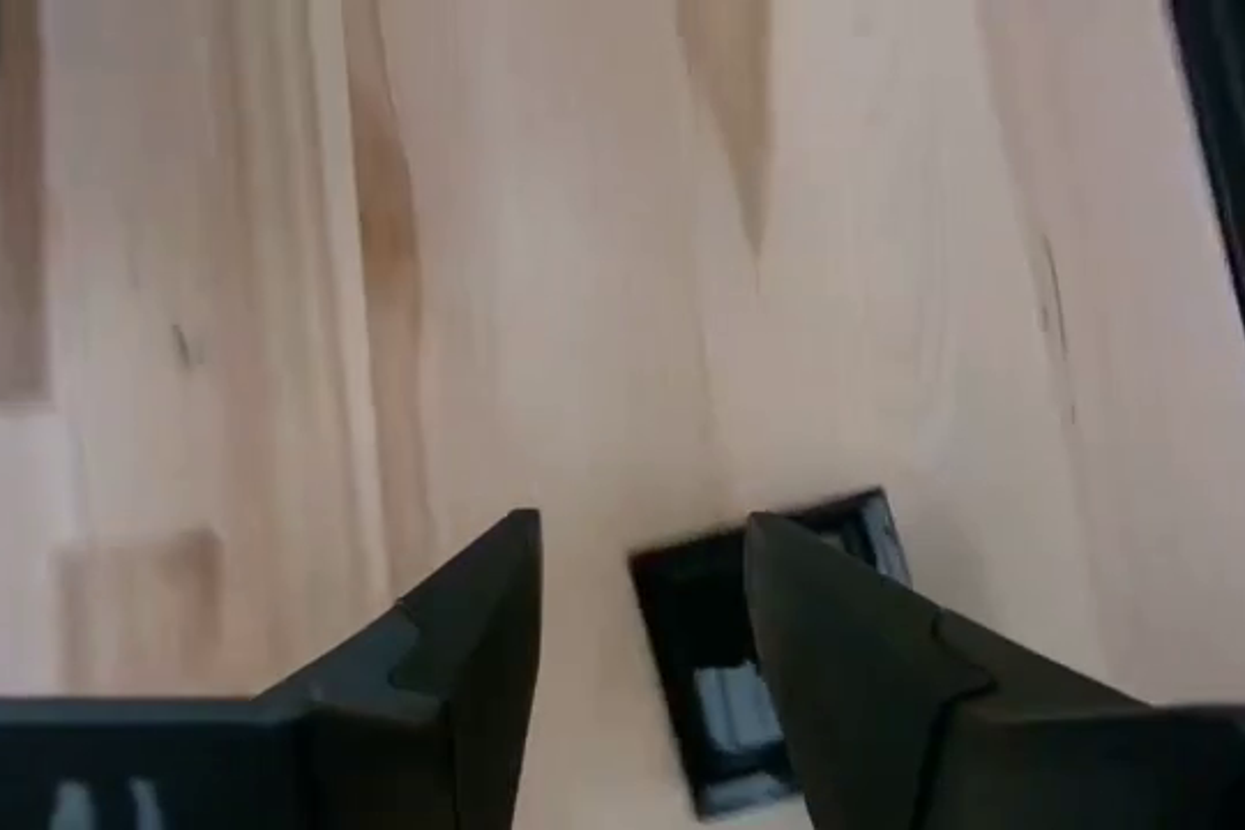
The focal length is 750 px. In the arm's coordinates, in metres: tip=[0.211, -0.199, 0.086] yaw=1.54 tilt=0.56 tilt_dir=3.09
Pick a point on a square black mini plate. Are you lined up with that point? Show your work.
Square black mini plate: pixel (708, 621)
Spot straight below the gripper: (621, 566)
Error right in the image ≈ 0.021 m
Error up in the image ≈ -0.014 m
Image right, in the arm's axes = (cos(yaw), sin(yaw)) = (cos(1.54), sin(1.54)) = (0.031, 1.000)
Image up, in the arm's axes = (-sin(yaw), cos(yaw)) = (-1.000, 0.031)
Move = error right × image right + error up × image up = 0.021 × (0.031, 1.000) + (-0.014) × (-1.000, 0.031) = (0.015, 0.021) m
Target = tip + move = (0.211, -0.199) + (0.015, 0.021) = (0.226, -0.178) m
Distance to move = √(0.015² + 0.021²) = 0.026 m
Lined up (within 0.02 m)? 0.026 ≥ 0.02, so no
